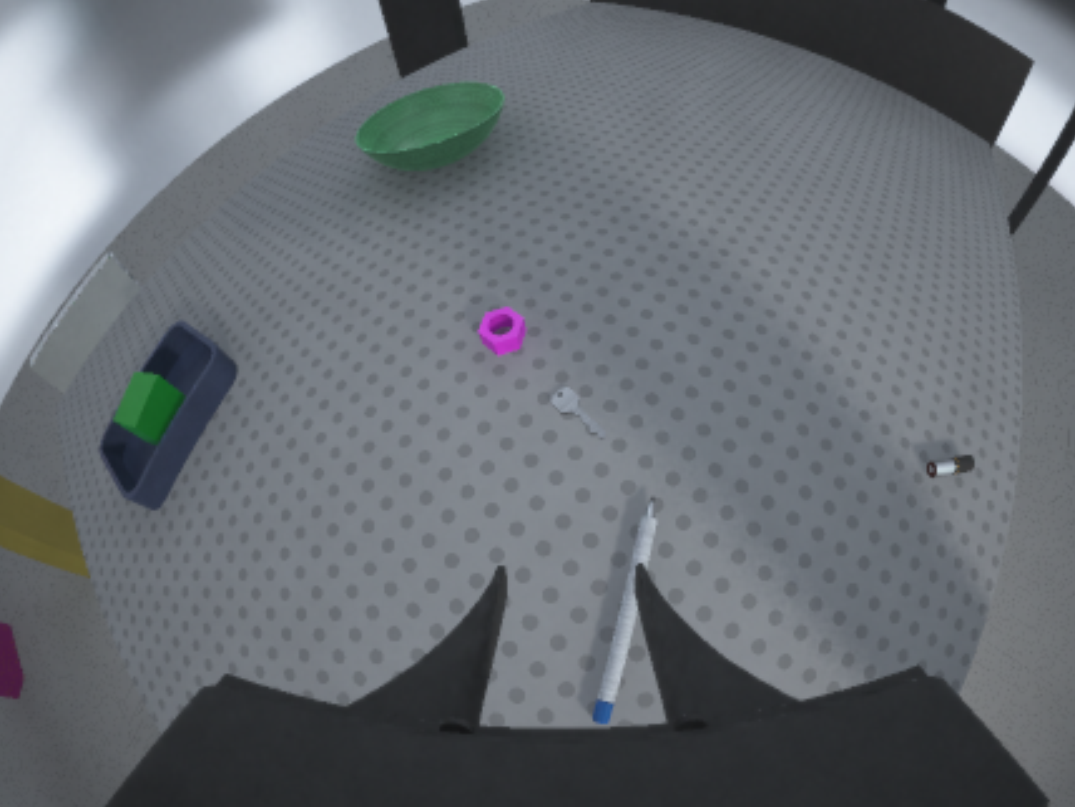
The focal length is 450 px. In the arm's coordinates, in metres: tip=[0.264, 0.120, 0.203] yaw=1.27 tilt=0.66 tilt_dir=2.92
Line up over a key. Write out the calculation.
Key: pixel (571, 406)
Spot straight below the gripper: (586, 602)
Offset right in the picture ≈ -0.008 m
Offset up in the picture ≈ 0.137 m
Picture right, in the arm's axes = (cos(yaw), sin(yaw)) = (cos(1.27), sin(1.27)) = (0.296, 0.955)
Picture up, in the arm's axes = (-sin(yaw), cos(yaw)) = (-0.955, 0.296)
Move = offset right × picture right + offset up × picture up = -0.008 × (0.296, 0.955) + 0.137 × (-0.955, 0.296) = (-0.133, 0.033) m
New position = tip + move = (0.264, 0.120) + (-0.133, 0.033) = (0.131, 0.153) m
Distance to move = √((-0.133)² + 0.033²) = 0.137 m
Lined up before moving (within 0.02 m)? 0.137 ≥ 0.02, so no
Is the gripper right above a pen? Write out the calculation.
Pen: pixel (626, 619)
Spot straight below the gripper: (586, 602)
Offset right in the picture ≈ 0.024 m
Offset up in the picture ≈ -0.011 m
Picture right, in the arm's axes = (cos(yaw), sin(yaw)) = (cos(1.27), sin(1.27)) = (0.296, 0.955)
Picture up, in the arm's axes = (-sin(yaw), cos(yaw)) = (-0.955, 0.296)
Move = offset right × picture right + offset up × picture up = 0.024 × (0.296, 0.955) + (-0.011) × (-0.955, 0.296) = (0.018, 0.020) m
New position = tip + move = (0.264, 0.120) + (0.018, 0.020) = (0.282, 0.140) m
Distance to move = √(0.018² + 0.020²) = 0.027 m
Lined up (within 0.02 m)? 0.027 ≥ 0.02, so no
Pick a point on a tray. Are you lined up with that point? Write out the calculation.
Tray: pixel (189, 426)
Spot straight below the gripper: (586, 602)
Offset right in the picture ≈ -0.370 m
Offset up in the picture ≈ 0.124 m
Picture right, in the arm's axes = (cos(yaw), sin(yaw)) = (cos(1.27), sin(1.27)) = (0.296, 0.955)
Picture up, in the arm's axes = (-sin(yaw), cos(yaw)) = (-0.955, 0.296)
Move = offset right × picture right + offset up × picture up = -0.370 × (0.296, 0.955) + 0.124 × (-0.955, 0.296) = (-0.228, -0.317) m
New position = tip + move = (0.264, 0.120) + (-0.228, -0.317) = (0.036, -0.197) m
Distance to move = √((-0.228)² + (-0.317)²) = 0.390 m
Lined up (within 0.02 m)? 0.390 ≥ 0.02, so no
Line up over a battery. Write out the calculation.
Battery: pixel (950, 466)
Spot straight below the gripper: (586, 602)
Offset right in the picture ≈ 0.295 m
Offset up in the picture ≈ 0.066 m
Picture right, in the arm's axes = (cos(yaw), sin(yaw)) = (cos(1.27), sin(1.27)) = (0.296, 0.955)
Picture up, in the arm's axes = (-sin(yaw), cos(yaw)) = (-0.955, 0.296)
Move = offset right × picture right + offset up × picture up = 0.295 × (0.296, 0.955) + 0.066 × (-0.955, 0.296) = (0.024, 0.301) m
New position = tip + move = (0.264, 0.120) + (0.024, 0.301) = (0.288, 0.421) m
Distance to move = √(0.024² + 0.301²) = 0.302 m
Lined up before moving (within 0.02 m)? 0.302 ≥ 0.02, so no
